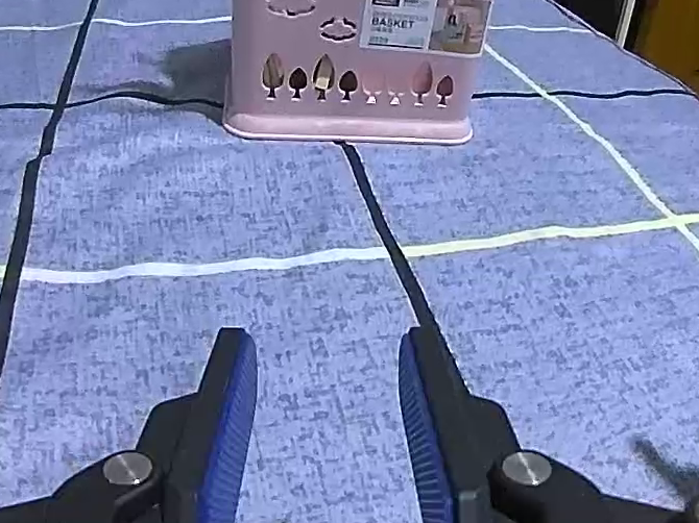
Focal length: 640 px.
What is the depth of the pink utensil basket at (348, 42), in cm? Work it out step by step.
Actual size ≈ 13.8 cm
Edges: (233, 3), (488, 16)
Size in the image = √((488 − 233)² + (16 − 3)²) = 255 px
Distance from the camera = focal length × actual size ÷ size in the image = 640 × 13.8 ÷ 255 = 34.6 cm
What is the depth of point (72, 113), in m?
0.352
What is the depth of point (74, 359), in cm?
20.7
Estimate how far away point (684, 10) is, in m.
1.484
